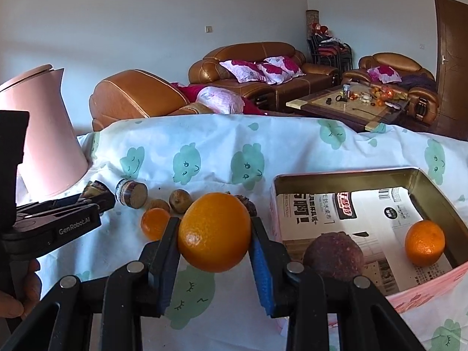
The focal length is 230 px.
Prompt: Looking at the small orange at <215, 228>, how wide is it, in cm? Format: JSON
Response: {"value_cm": 3.4}

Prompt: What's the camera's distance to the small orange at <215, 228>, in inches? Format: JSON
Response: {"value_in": 3.9}

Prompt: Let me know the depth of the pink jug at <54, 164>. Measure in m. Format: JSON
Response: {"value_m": 0.320}

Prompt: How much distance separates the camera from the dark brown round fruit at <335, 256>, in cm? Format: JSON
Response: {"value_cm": 13.4}

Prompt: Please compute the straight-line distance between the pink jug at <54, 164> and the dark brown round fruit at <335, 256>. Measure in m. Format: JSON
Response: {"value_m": 0.405}

